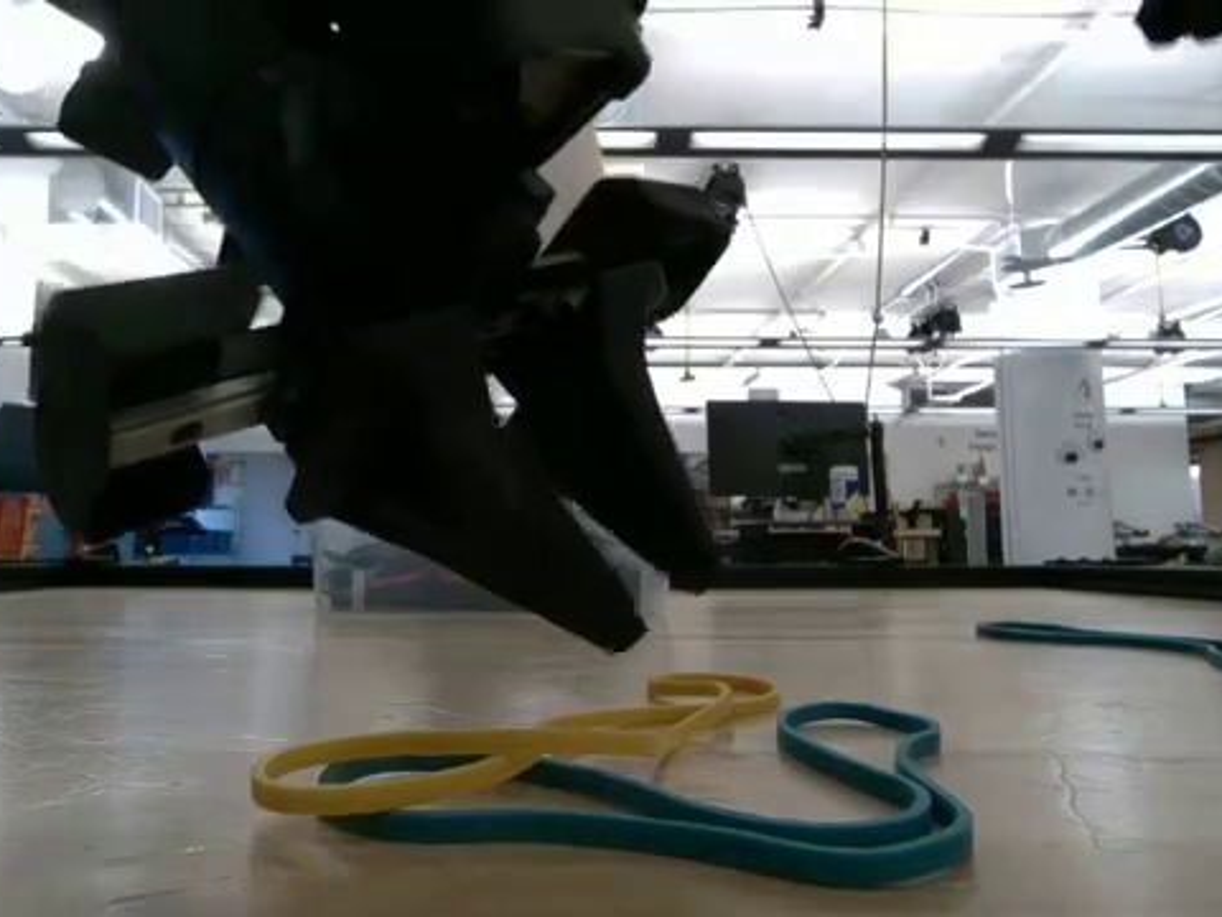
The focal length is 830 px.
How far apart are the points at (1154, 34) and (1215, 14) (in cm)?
1.5
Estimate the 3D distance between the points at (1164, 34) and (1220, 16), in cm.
1.5
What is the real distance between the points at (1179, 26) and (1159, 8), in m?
0.008
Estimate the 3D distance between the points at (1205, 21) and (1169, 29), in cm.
1.5
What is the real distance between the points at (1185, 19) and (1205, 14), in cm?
0.4
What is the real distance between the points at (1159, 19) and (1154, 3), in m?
0.004
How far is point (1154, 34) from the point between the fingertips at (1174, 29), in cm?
0.5
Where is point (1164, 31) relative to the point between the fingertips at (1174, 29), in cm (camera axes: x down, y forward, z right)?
-0.2, 0.5, 0.1
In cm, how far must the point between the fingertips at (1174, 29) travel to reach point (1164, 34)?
0.6
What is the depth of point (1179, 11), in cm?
20.8
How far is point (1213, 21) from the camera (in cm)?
19.5
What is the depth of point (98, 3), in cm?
24.4
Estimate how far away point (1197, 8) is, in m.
0.194
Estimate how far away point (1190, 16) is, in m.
0.196
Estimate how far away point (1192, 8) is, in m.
0.194
